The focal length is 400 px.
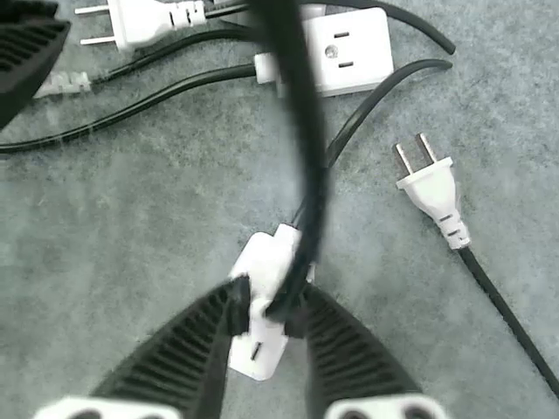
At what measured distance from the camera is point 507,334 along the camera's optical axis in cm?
17.6

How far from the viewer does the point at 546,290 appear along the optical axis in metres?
0.181

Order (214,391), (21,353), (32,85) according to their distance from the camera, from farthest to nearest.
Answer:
(21,353)
(32,85)
(214,391)

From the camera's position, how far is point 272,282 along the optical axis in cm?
12.4

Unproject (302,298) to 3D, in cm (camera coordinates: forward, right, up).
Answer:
(11.3, 0.8, -2.7)

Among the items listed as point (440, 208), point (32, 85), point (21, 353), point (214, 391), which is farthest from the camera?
point (440, 208)

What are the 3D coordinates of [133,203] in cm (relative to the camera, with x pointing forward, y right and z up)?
(16.3, -5.8, 0.1)

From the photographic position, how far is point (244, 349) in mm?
129

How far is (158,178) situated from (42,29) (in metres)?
0.066

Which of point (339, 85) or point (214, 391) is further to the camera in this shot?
point (339, 85)

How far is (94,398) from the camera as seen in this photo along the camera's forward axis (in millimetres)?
74

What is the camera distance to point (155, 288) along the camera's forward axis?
159 mm

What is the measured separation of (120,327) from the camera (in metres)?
0.155

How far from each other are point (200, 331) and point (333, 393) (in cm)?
3.4

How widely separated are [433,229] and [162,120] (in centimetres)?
12.7

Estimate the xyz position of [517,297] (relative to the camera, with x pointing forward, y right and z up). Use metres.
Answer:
(0.179, 0.109, -0.041)

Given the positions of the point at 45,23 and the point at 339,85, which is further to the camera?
the point at 339,85

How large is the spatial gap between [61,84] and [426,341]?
18.7 cm

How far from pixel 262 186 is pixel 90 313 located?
84mm

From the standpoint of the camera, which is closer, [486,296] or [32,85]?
[32,85]

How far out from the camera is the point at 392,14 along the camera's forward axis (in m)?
0.182

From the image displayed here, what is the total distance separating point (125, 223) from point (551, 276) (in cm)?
19.1

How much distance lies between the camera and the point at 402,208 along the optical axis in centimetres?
17.6
